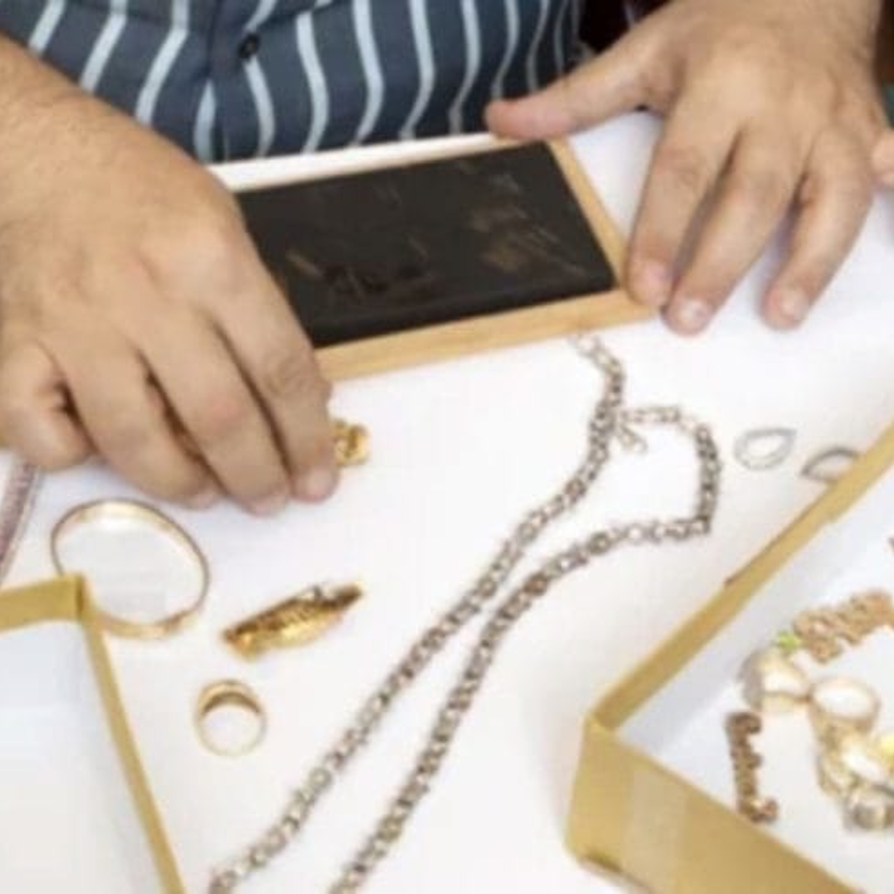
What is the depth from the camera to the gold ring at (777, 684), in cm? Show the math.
Edges: (743, 681), (811, 682)
Real size across the line of sight ~ 2.6 cm
Apparent size = sqrt((811 - 743)**2 + (682 - 681)**2) = 68 px
Focal length ~ 2600 px
Depth = focal length * real size / apparent size = 2600 * 2.6 / 68 = 99.4 cm
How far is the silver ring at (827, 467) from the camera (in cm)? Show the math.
Edges: (807, 480), (852, 447)
Real size across the line of sight ~ 2.3 cm
Apparent size = sqrt((852 - 807)**2 + (480 - 447)**2) = 56 px
Depth = focal length * real size / apparent size = 2600 * 2.3 / 56 = 106.8 cm
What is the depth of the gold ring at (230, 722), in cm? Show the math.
Edges: (230, 679), (230, 757)
Real size across the line of sight ~ 2.9 cm
Apparent size = 757 - 679 = 78 px
Depth = focal length * real size / apparent size = 2600 * 2.9 / 78 = 96.7 cm
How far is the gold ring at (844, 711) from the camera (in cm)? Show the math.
Edges: (809, 706), (881, 706)
Real size across the line of sight ~ 2.8 cm
Apparent size = 881 - 809 = 72 px
Depth = focal length * real size / apparent size = 2600 * 2.8 / 72 = 101.1 cm
